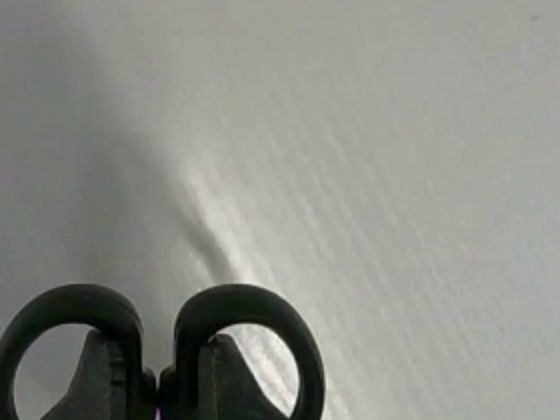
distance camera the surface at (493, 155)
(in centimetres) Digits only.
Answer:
22.8
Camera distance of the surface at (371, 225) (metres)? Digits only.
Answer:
0.221
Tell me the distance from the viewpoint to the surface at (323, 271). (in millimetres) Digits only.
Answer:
218
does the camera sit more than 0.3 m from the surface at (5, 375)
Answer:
no
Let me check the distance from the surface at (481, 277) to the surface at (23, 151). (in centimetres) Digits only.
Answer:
13.0
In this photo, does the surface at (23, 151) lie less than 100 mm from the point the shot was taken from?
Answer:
no
